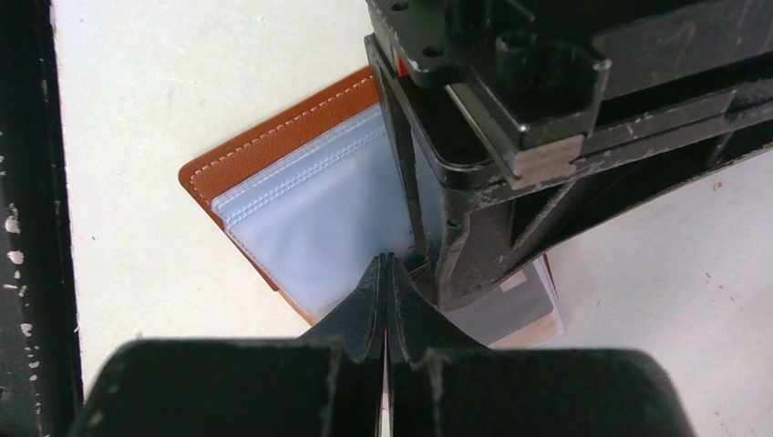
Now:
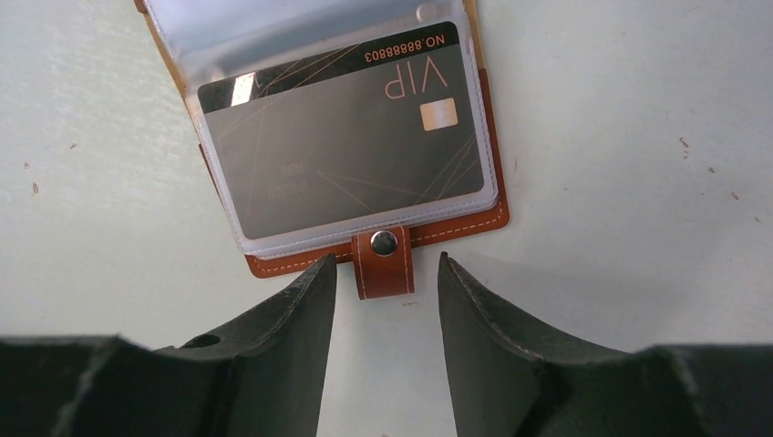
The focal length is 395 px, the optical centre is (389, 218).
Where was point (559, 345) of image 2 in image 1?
on the gripper
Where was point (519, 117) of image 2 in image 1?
[606, 277]
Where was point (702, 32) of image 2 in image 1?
[733, 215]
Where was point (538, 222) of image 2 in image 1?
[605, 332]
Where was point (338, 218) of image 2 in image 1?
hidden
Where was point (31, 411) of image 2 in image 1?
on the gripper
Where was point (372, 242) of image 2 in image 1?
hidden
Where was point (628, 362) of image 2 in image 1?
on the gripper
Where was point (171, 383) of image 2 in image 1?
on the gripper
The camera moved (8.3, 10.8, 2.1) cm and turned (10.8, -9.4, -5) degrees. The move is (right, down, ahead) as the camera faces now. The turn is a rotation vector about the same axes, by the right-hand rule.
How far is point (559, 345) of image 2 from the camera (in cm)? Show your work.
Same point in image 1: it moves with the camera, so can't triangulate
Estimated depth ≈ 7.0 cm
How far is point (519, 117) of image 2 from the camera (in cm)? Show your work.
Same point in image 1: (606, 277)
Lens distortion: small
With the camera's turn undone = (606, 277) rotated by (-10.8, 9.4, 5) degrees = (705, 394)
Disparity in y = 394 - 117 = 277 px
Pixels from centre = 394 - 218 = 176 px
Depth = (focal length · move down - pixels from centre · move ahead) / disparity = (395 · 10.8 - 176 · 2.1) / 277 = (4266 - 369.6) / 277 = 3896.4 / 277 = 14.1 cm
